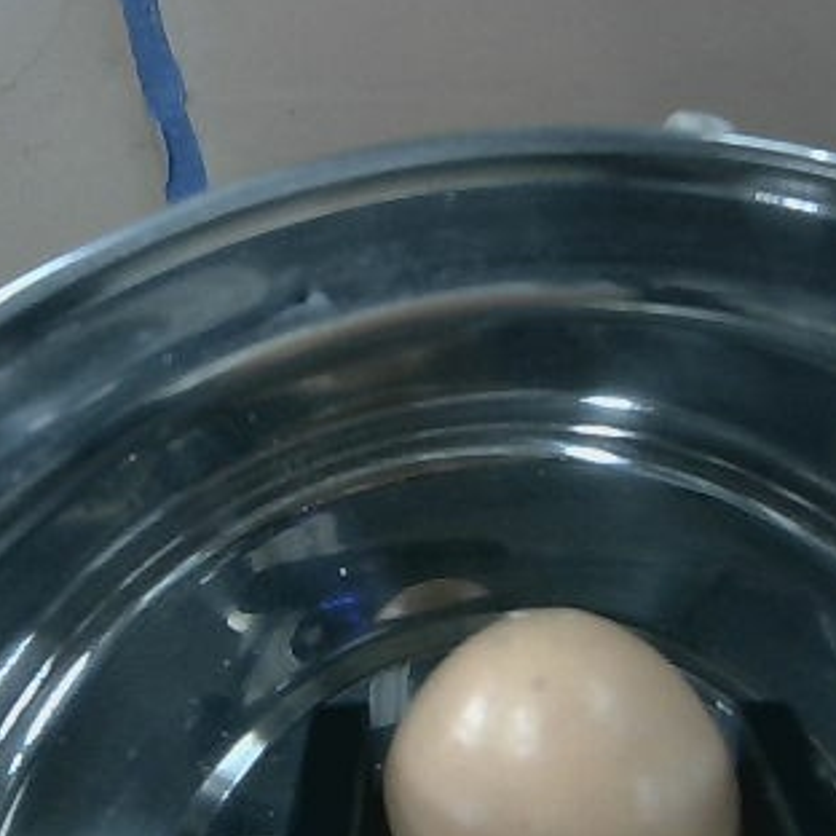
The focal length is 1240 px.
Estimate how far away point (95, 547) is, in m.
0.18
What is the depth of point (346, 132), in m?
0.29
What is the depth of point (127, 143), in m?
0.28
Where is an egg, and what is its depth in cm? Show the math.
Location: (561, 775)
Endpoints: (387, 791), (735, 791)
Size in pixels = 735 − 387 = 348 px
Real size ≈ 3.9 cm
Distance from the camera = focal length × real size ÷ size in pixels = 1240 × 3.9 ÷ 348 = 13.9 cm
